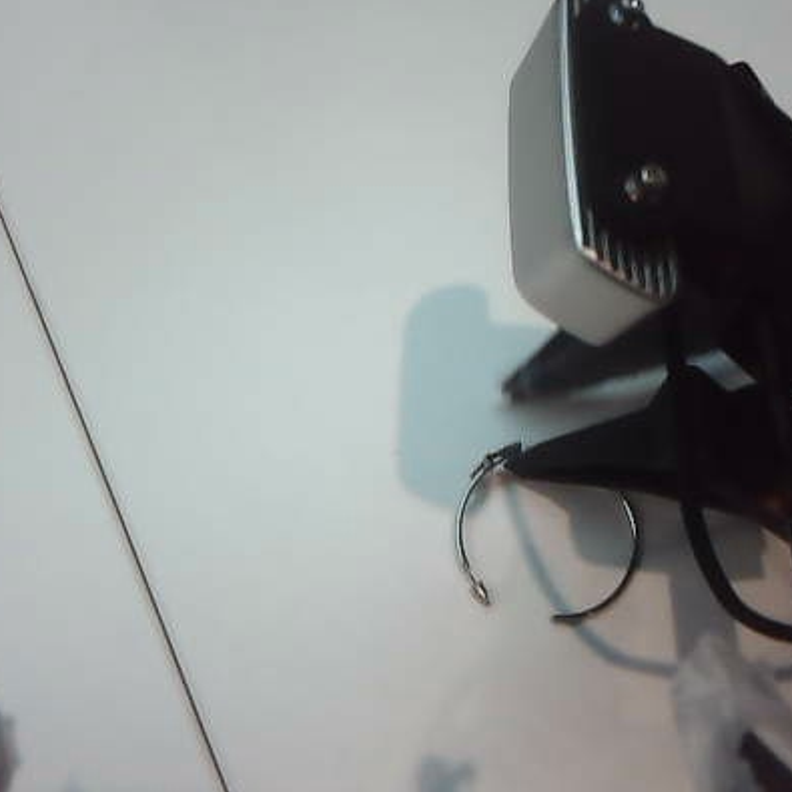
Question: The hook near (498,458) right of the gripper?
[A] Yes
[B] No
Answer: [A] Yes

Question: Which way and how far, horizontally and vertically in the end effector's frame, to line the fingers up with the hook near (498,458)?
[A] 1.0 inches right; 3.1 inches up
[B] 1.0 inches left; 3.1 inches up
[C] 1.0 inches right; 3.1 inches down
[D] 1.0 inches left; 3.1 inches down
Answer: [C] 1.0 inches right; 3.1 inches down

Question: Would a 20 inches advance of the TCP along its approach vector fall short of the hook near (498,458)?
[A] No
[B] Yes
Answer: [A] No

